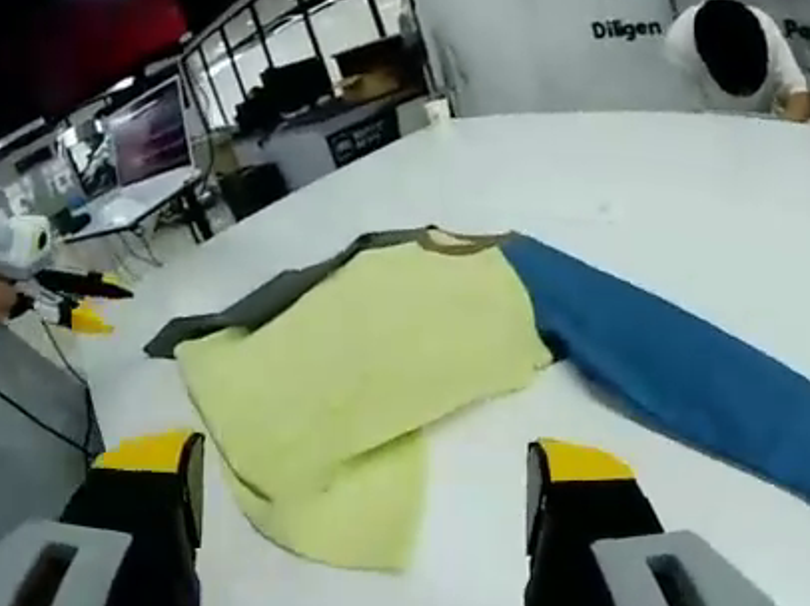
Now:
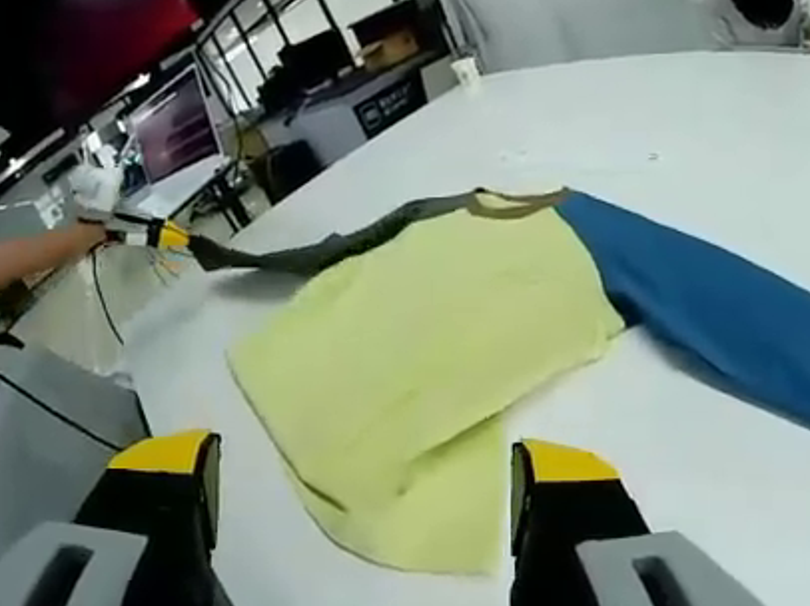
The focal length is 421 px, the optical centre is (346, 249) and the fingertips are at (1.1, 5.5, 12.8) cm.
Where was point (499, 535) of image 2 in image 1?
[415, 536]
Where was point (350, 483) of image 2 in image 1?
[280, 479]
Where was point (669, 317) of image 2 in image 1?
[596, 355]
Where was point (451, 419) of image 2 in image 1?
[380, 430]
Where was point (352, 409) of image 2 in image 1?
[288, 414]
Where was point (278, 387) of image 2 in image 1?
[224, 389]
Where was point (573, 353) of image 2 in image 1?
[499, 382]
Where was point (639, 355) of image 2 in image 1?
[561, 388]
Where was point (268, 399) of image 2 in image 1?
[212, 399]
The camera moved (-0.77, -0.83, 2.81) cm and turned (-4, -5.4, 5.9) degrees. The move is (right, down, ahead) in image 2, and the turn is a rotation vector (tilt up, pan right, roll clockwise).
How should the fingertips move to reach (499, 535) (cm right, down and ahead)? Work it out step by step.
In image 1: (415, 536)
Lens distortion: too large to triangulate
Estimated depth ≈ 18.0 cm
Right of the camera ≈ 8.4 cm
Down from the camera ≈ 15.7 cm
Offset = (right, down, depth) − fingertips = (8.4, 15.7, 18.0) − (1.1, 5.5, 12.8) = (7.3, 10.2, 5.2) cm
Would closing now pinch that exact spot? no
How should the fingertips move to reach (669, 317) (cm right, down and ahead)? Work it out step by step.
In image 1: (596, 355)
Lens distortion: too large to triangulate
Estimated depth ≈ 22.8 cm
Right of the camera ≈ 22.6 cm
Down from the camera ≈ 4.8 cm
Offset = (right, down, depth) − fingertips = (22.6, 4.8, 22.8) − (1.1, 5.5, 12.8) = (21.5, -0.7, 10.0) cm
Would closing now pinch that exact spot? no
